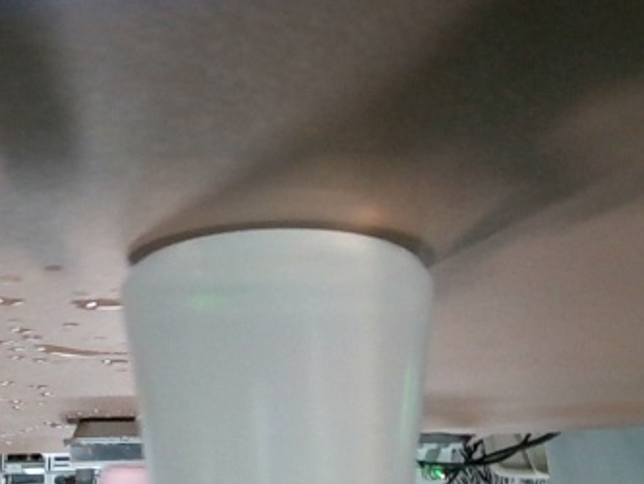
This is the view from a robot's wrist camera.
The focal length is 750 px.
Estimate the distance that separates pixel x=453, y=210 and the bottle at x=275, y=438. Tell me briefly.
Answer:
Approximately 55 mm.
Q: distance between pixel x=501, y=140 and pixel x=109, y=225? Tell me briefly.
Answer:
My estimate is 74 mm.
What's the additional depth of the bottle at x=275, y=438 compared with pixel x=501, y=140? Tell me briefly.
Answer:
The gap is 31 mm.
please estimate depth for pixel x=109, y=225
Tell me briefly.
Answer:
Close to 140 mm.
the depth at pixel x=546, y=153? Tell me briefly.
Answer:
About 117 mm.
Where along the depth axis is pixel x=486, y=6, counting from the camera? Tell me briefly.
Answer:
It's roughly 78 mm from the lens.
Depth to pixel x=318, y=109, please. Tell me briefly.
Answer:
Estimated at 98 mm.
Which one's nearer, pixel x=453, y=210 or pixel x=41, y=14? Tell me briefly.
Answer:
pixel x=41, y=14
